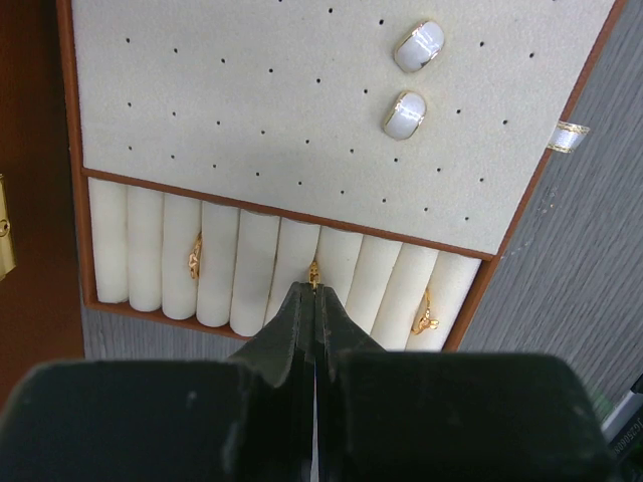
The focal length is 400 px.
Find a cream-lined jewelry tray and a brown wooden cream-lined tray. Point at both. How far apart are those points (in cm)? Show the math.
Cream-lined jewelry tray: at (246, 104), depth ~ 12.2 cm
Brown wooden cream-lined tray: at (81, 173), depth ~ 13.6 cm
Difference in the image plane ~ 6.3 cm
Depth difference = 13.6 - 12.2 = 1.4 cm
Straight-line distance = sqrt(difference in the image plane**2 + depth difference**2) = sqrt(6.3**2 + 1.4**2) = 6.5 cm
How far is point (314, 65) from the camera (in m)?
0.115
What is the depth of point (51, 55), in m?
0.133
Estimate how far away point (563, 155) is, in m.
0.145
